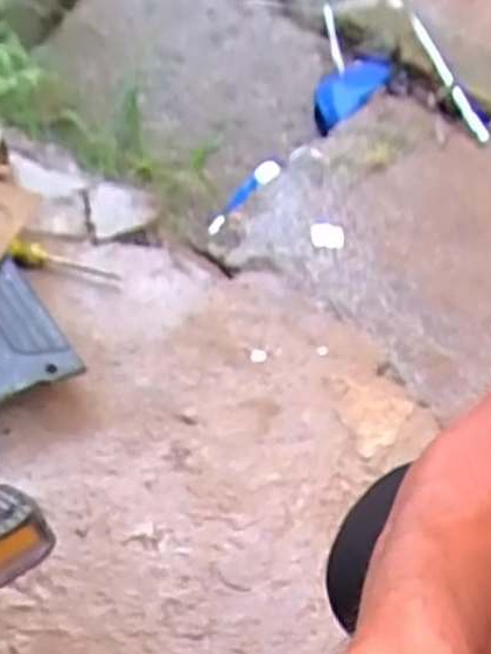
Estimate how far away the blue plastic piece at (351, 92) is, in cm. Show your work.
Opposite edges: (315, 119), (388, 64)
Actual size ≈ 15.3 cm
Size in the image = sqrt((388 - 315)^2 + (119 - 64)^2) = 91 px
Focal length ≈ 880 px
Distance = focal length * actual size / size in the image = 880 * 15.3 / 91 = 148.0 cm
